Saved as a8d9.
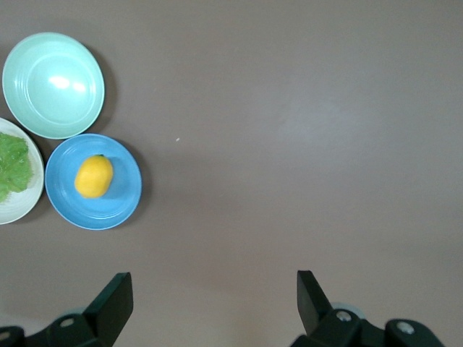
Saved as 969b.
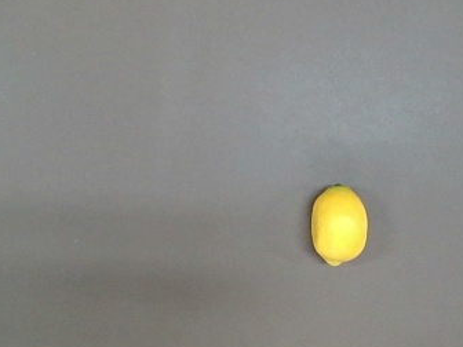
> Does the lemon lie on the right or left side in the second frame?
Right.
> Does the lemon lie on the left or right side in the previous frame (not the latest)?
Left.
